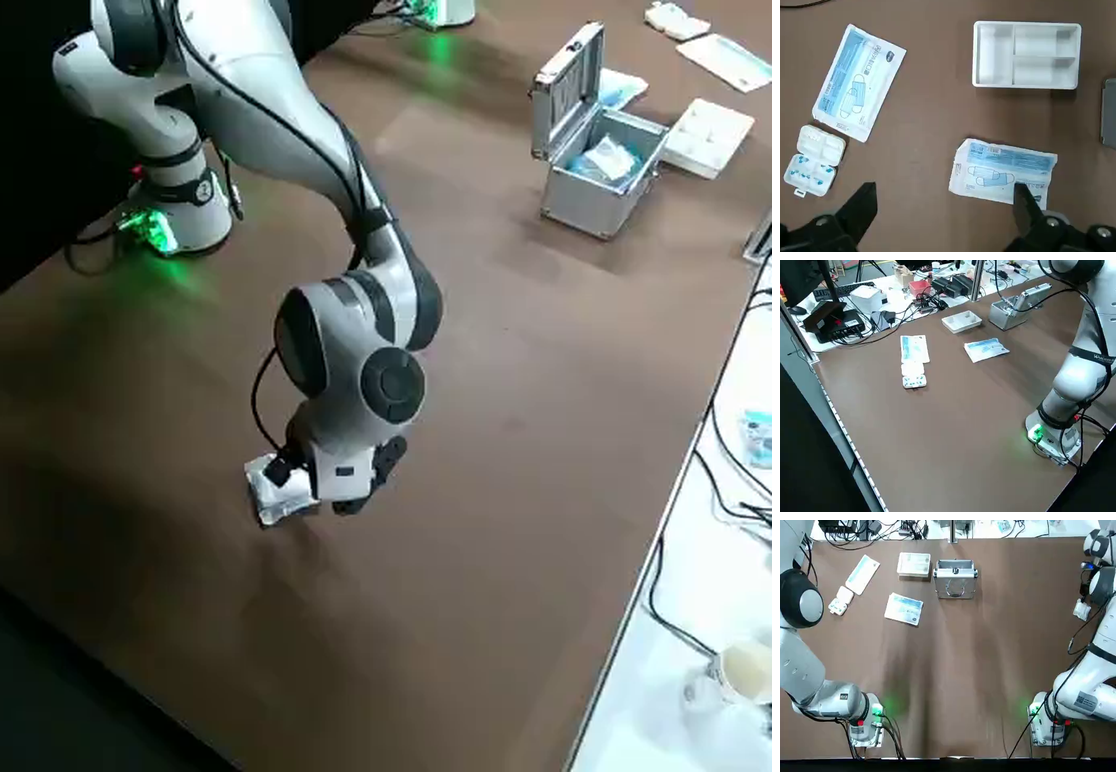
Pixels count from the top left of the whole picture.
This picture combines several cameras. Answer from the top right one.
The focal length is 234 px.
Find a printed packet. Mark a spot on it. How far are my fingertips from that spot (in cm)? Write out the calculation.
Where the fingertips would meet: at (946, 186), depth ≈ 15.6 cm
Printed packet: at (1005, 170), depth ≈ 56.0 cm
Forward = object depth - fingertip depth = 56.0 - 15.6 = 40.4 cm
Right of the fingertips ≈ 12.1 cm
Down from the fingertips ≈ 9.2 cm
Straight-line distance = √(forward² + right² + down²) = √(40.4² + 12.1² + 9.2²) = 43.2 cm
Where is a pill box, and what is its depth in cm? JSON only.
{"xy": [817, 159], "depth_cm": 56.9}
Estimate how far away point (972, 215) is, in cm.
58.7
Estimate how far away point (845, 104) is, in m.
0.555
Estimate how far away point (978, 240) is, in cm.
59.3
